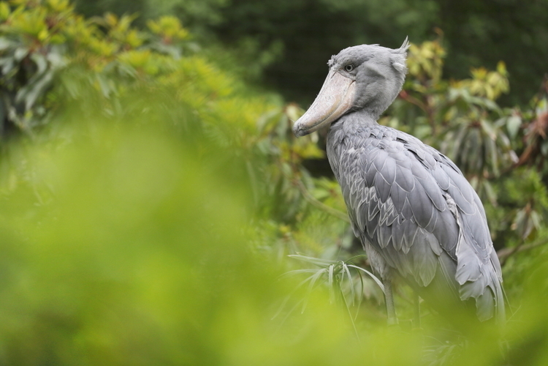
From where the picture was taken, the shoebill stork is about 7 ft away.
